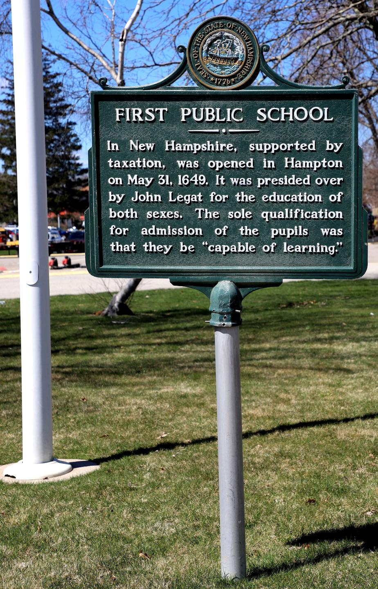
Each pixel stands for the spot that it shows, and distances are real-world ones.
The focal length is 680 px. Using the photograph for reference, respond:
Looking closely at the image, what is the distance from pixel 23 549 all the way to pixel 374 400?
395 centimetres

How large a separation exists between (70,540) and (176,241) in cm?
191

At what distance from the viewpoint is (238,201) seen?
355 cm

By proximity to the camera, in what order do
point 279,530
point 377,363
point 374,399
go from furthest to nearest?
point 377,363
point 374,399
point 279,530

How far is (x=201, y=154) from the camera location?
3547 mm

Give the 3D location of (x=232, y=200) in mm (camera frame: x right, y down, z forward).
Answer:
(229, -497, 3557)

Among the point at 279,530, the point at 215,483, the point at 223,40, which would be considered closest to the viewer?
the point at 223,40

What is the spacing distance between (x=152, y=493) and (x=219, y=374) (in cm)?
158

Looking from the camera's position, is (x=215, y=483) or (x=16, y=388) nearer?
(x=215, y=483)

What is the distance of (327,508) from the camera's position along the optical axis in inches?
171

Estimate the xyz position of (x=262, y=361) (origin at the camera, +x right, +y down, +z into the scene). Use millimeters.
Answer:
(929, 853, 8602)

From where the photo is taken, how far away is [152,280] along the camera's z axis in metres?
20.0

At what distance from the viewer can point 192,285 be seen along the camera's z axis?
11.8 ft

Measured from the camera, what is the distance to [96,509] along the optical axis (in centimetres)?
445

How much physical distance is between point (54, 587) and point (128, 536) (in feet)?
2.10

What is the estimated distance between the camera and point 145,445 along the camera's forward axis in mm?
5680

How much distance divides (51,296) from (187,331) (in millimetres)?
6449

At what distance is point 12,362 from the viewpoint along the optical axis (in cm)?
904

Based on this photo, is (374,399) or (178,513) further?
(374,399)

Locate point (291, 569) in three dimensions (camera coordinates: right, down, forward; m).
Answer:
(0.55, 1.47, 3.62)

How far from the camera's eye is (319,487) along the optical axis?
4.64 m

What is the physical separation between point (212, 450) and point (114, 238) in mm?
2474
